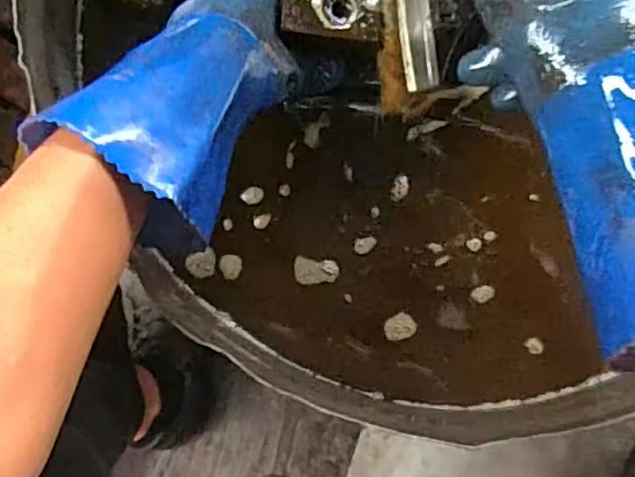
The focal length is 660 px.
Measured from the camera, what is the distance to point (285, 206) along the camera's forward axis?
1.583 ft

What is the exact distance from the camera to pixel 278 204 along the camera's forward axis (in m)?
0.482

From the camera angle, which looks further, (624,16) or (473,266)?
(473,266)

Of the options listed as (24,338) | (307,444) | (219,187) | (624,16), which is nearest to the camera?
(624,16)

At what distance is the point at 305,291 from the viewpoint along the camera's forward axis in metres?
0.478

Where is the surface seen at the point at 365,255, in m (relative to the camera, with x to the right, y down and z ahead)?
(0.035, 0.012, 0.475)

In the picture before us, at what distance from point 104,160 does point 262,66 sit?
0.115 m

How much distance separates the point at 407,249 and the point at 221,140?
0.589 feet

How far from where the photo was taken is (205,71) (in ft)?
1.142

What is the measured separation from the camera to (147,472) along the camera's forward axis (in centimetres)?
80.7

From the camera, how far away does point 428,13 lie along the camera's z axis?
0.358m

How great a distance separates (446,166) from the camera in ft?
1.541

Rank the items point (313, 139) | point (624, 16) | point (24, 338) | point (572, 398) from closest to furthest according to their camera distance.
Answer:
point (624, 16), point (24, 338), point (572, 398), point (313, 139)

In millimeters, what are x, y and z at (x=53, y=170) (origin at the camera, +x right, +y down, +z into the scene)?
(-123, -32, 308)

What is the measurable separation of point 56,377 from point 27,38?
0.252 metres

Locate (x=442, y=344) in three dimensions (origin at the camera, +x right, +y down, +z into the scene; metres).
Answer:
(0.088, 0.074, 0.463)

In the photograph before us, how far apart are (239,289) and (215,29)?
193mm

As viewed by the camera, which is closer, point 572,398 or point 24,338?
point 24,338

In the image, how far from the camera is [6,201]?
0.980 feet

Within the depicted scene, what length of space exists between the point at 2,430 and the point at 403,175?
0.308 meters

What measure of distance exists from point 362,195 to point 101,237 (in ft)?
0.721

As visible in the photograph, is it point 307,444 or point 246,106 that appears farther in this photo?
point 307,444

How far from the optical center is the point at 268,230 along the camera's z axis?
1.581 ft
